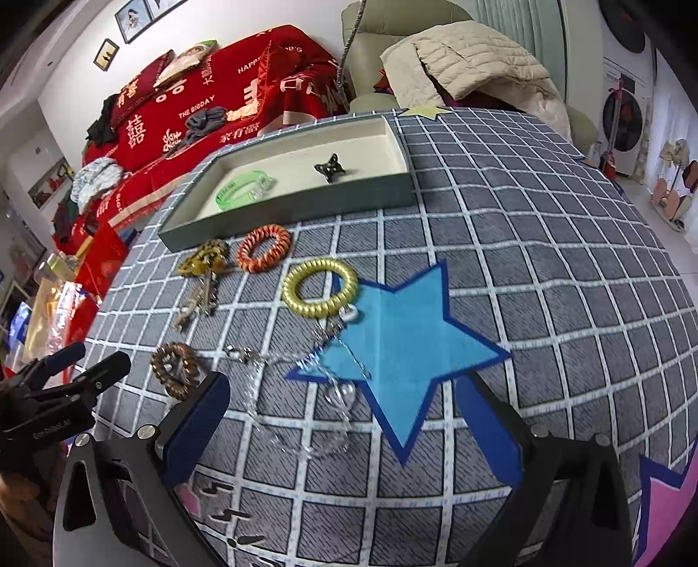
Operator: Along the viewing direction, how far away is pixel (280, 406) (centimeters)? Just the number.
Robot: 15.1
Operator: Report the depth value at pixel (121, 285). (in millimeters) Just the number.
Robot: 286
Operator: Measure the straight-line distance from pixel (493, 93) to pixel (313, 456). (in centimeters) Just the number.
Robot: 86.6
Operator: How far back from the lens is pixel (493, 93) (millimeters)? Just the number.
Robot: 488
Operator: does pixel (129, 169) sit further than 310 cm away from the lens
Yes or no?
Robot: No
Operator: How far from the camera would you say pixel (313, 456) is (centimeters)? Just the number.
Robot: 12.9
